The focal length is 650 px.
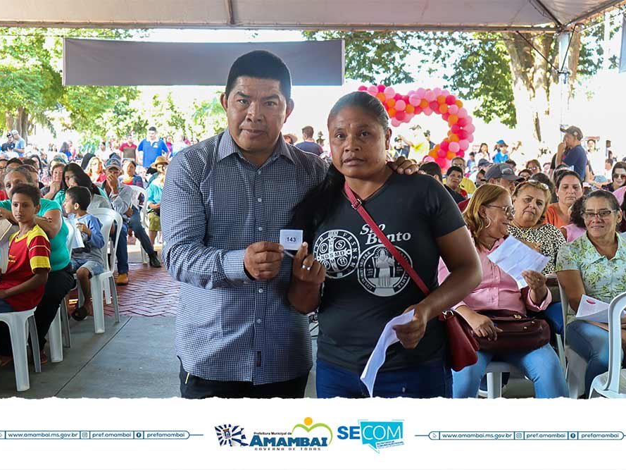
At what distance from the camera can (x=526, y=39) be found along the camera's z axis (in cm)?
867

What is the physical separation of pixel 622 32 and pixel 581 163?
6.34 ft

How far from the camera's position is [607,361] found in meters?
2.94

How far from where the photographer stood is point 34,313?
4.01 m

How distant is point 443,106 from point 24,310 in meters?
8.25

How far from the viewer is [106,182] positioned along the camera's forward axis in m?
7.82

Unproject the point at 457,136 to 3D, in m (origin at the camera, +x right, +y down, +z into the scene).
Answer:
(2.36, -1.61, 10.69)

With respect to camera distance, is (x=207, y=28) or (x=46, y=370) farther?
(x=207, y=28)

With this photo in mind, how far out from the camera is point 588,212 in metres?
3.25

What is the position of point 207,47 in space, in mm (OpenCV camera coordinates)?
(-943, -1672, 5834)

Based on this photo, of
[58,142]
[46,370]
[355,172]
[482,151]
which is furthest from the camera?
[58,142]

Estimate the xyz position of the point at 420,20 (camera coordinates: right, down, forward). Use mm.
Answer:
(1074, -2141, 6530)

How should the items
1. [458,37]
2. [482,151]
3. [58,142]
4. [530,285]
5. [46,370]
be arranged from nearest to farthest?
[530,285], [46,370], [458,37], [482,151], [58,142]

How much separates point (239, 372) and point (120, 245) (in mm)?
5744

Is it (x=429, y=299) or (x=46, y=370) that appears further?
(x=46, y=370)

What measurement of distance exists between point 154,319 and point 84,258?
29.8 inches

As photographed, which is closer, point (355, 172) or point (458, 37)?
point (355, 172)

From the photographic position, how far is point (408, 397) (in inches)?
67.3

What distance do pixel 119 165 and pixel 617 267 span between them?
715 centimetres

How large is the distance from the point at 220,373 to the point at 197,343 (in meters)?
0.10

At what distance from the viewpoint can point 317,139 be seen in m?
9.77

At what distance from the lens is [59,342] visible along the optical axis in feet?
14.0

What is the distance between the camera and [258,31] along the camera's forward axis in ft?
20.3
